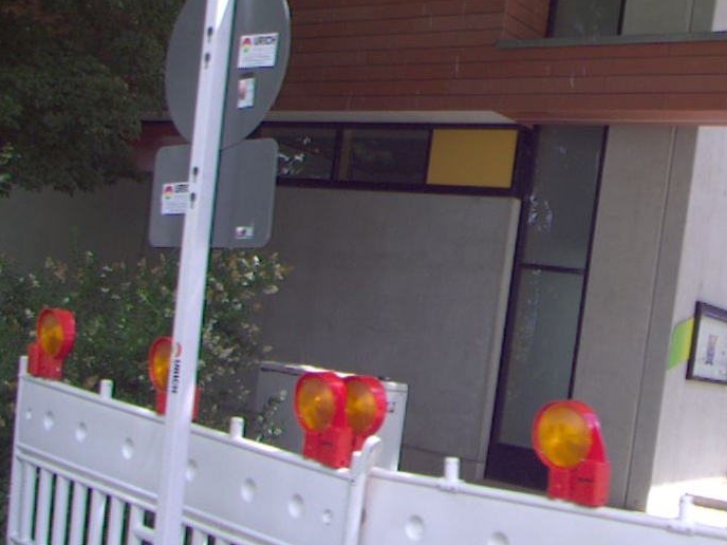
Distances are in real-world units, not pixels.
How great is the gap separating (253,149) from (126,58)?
6590 millimetres

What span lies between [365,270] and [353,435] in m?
8.48

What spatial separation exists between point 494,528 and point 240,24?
5923mm

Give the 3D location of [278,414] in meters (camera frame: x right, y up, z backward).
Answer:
(-0.56, -0.94, -7.36)

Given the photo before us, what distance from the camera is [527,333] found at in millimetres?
10803

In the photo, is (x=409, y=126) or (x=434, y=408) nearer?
(x=434, y=408)

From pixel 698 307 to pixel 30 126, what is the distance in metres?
6.31

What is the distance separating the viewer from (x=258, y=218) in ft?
11.2

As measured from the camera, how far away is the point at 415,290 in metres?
11.5

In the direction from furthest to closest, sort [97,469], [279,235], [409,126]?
[409,126] > [97,469] > [279,235]

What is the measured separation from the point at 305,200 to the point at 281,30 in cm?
931

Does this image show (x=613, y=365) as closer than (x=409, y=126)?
Yes

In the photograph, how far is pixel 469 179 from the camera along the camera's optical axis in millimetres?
11277

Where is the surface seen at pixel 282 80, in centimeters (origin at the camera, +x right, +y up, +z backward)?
(-23, 56, -343)

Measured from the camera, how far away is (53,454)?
474 cm

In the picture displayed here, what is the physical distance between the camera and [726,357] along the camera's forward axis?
431 inches

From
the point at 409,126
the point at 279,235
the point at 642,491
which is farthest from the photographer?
the point at 409,126

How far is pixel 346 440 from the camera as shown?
352 centimetres

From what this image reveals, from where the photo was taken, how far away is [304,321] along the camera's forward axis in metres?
12.6

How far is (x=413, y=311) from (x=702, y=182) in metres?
3.39

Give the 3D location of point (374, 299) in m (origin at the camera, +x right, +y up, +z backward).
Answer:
(0.15, -0.29, -11.86)

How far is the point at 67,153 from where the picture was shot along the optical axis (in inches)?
404

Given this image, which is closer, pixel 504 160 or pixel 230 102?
pixel 230 102
